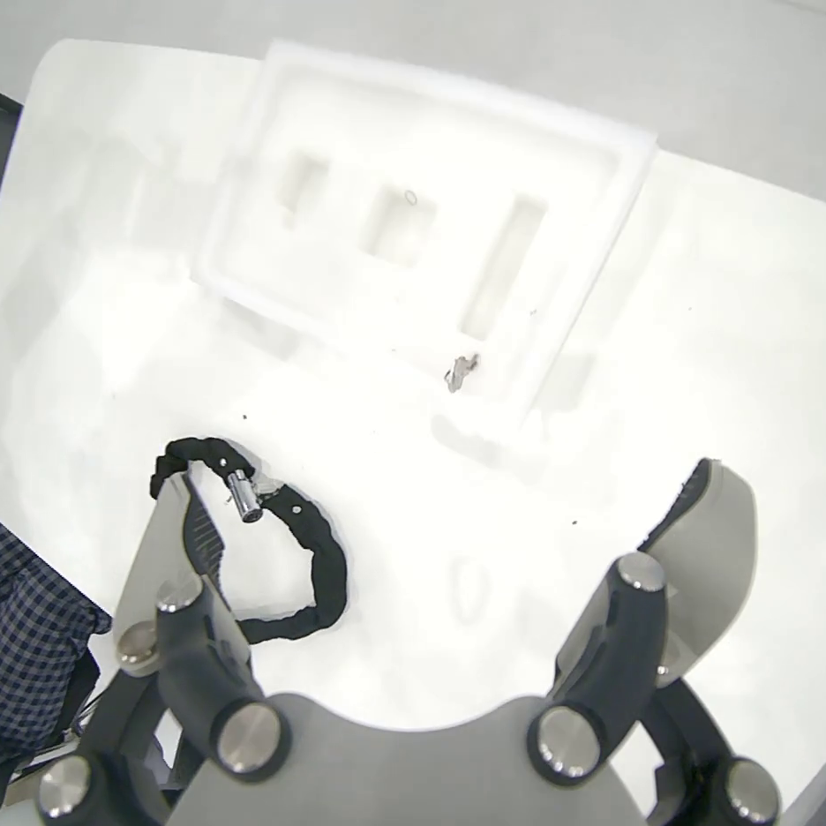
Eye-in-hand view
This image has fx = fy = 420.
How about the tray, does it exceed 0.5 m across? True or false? False
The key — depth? Approximately 0.296 m
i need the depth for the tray Approximately 0.282 m
